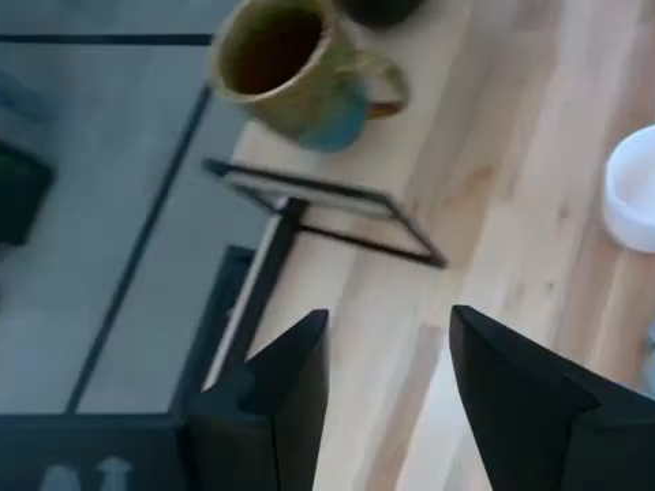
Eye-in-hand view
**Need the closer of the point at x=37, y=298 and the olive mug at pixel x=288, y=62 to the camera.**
The olive mug at pixel x=288, y=62.

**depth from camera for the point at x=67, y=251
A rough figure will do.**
7 ft.

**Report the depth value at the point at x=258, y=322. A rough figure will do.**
2 ft.

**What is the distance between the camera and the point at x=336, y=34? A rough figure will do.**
1 ft.

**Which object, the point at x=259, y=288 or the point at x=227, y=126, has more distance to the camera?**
The point at x=227, y=126.

